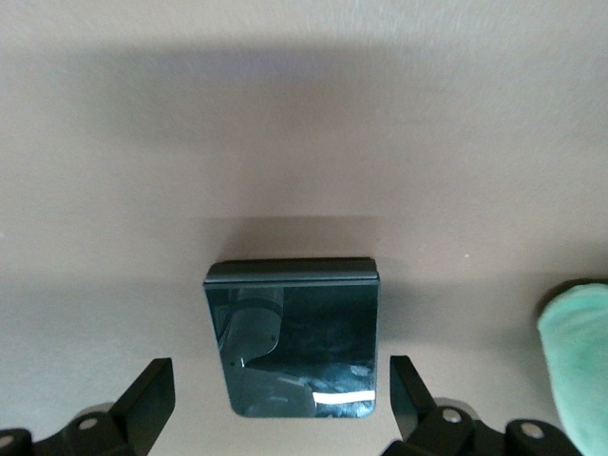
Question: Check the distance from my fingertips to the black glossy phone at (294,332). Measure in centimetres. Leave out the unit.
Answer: 2

